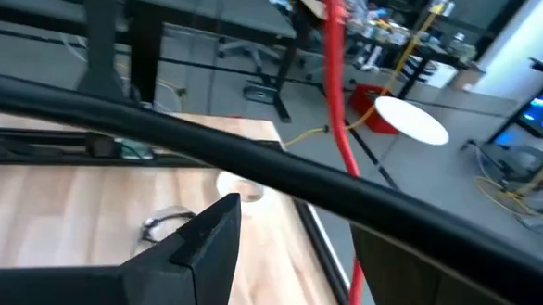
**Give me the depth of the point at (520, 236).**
88.3 in

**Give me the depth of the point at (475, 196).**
97.6 in

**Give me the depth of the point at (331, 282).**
19.9 in

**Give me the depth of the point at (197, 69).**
105.1 in

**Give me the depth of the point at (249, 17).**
31.7 in

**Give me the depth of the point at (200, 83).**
98.1 in

